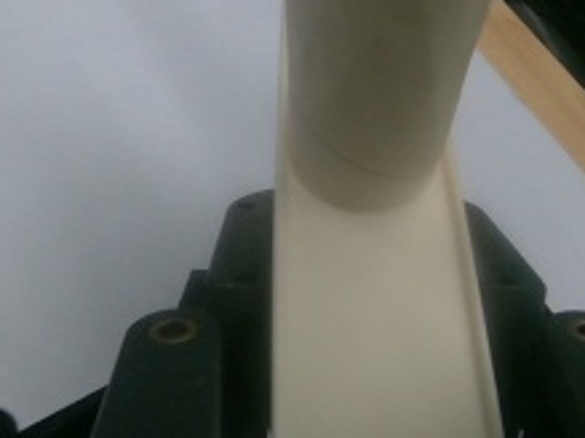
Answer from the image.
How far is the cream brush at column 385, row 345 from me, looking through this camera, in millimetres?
Somewhere near 76 millimetres.
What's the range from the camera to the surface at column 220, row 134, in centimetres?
About 22.7 centimetres.
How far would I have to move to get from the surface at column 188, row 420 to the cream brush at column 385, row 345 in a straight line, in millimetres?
About 29 millimetres apart.
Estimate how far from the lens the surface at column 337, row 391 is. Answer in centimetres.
The depth is 7.2 centimetres.
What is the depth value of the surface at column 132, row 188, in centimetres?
That's 20.1 centimetres.
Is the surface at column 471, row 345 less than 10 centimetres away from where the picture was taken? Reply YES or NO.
YES.
